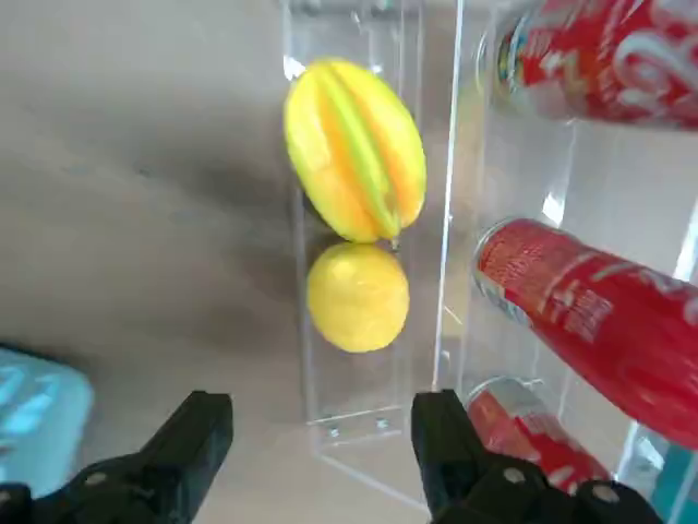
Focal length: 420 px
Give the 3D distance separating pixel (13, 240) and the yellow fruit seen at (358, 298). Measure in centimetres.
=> The distance is about 20.7 centimetres.
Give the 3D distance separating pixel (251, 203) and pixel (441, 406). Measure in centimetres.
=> The distance is about 19.4 centimetres.
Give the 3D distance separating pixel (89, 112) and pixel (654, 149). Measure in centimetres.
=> The distance is about 39.1 centimetres.
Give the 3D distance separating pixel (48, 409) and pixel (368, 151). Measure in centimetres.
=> The distance is about 22.7 centimetres.
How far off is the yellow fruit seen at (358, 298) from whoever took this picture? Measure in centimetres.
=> Depth: 24.8 centimetres.
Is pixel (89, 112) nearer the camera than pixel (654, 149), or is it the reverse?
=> Pixel (89, 112) is nearer the lens.
